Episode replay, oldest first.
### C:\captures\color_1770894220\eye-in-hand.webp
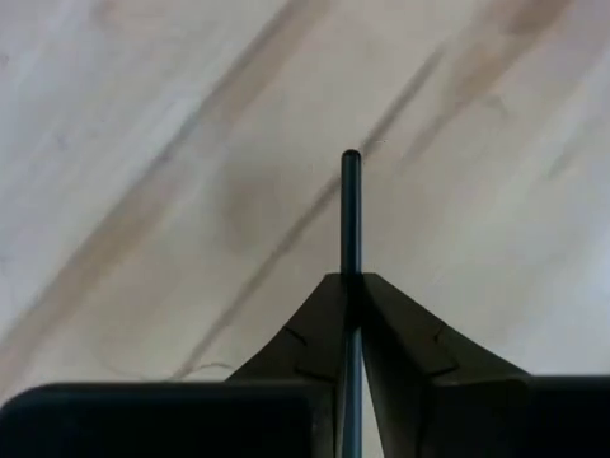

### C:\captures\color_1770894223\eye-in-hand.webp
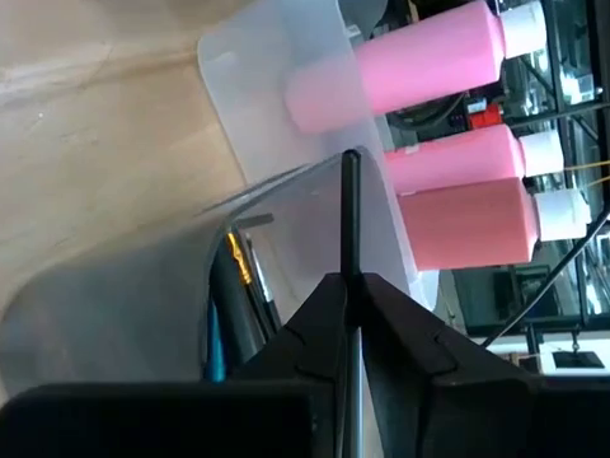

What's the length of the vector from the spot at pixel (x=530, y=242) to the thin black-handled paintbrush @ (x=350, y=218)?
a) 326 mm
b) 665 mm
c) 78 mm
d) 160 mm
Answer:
d) 160 mm
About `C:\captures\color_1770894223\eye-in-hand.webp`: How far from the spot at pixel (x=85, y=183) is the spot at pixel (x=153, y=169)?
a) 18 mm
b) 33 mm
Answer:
b) 33 mm
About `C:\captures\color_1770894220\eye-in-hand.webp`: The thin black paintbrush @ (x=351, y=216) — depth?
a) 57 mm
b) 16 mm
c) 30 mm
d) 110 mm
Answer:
d) 110 mm
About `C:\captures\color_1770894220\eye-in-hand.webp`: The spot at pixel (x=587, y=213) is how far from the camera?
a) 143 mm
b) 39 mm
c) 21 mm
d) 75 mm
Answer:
a) 143 mm
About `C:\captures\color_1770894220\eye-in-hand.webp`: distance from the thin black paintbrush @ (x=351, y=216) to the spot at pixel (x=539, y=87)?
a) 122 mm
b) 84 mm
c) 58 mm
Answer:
b) 84 mm
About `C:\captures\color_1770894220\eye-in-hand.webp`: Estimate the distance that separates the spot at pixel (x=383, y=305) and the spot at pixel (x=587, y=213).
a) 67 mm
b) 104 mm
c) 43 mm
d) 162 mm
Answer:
b) 104 mm
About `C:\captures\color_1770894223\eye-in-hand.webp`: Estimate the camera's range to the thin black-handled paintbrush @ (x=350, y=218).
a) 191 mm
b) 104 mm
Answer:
b) 104 mm
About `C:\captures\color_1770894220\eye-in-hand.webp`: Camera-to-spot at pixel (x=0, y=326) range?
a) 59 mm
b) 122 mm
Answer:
b) 122 mm
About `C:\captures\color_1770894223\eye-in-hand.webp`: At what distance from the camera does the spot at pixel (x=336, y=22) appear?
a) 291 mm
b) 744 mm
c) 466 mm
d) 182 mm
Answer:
d) 182 mm
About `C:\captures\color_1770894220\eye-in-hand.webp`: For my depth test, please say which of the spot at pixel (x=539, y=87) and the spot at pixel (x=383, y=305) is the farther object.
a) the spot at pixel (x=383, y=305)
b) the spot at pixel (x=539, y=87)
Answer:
b) the spot at pixel (x=539, y=87)
